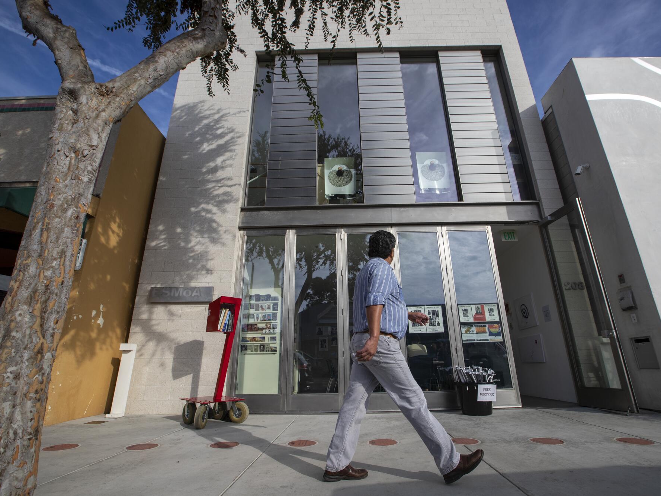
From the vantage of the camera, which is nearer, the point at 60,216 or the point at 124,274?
the point at 60,216

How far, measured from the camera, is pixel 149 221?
19.6 ft

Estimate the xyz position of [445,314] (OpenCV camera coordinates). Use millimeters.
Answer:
(1734, 992, 5134)

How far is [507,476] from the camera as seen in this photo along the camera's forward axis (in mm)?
1996

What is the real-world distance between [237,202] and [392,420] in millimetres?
4005

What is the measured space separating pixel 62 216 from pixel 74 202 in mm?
118

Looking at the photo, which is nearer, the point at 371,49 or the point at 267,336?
the point at 267,336

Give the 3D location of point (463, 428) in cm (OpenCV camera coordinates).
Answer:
(135, 183, 347)

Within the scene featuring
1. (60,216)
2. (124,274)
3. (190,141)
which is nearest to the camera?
(60,216)

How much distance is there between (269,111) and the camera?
671 cm

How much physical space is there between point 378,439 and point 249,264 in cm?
338

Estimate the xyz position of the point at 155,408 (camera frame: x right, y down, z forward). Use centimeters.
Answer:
(-242, 223, 486)

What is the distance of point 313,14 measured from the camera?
542 cm

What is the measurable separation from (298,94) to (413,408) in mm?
6261

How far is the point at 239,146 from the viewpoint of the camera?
6.23 metres

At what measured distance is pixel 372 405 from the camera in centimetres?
479

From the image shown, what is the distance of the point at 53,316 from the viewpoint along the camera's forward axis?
5.97 ft

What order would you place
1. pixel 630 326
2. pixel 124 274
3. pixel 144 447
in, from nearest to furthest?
pixel 144 447 < pixel 630 326 < pixel 124 274

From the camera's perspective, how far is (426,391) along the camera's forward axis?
4.80 m

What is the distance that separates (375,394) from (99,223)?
445cm

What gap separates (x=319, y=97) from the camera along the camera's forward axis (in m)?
6.80

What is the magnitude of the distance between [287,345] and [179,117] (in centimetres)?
467

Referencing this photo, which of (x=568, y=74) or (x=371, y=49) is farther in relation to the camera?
(x=371, y=49)
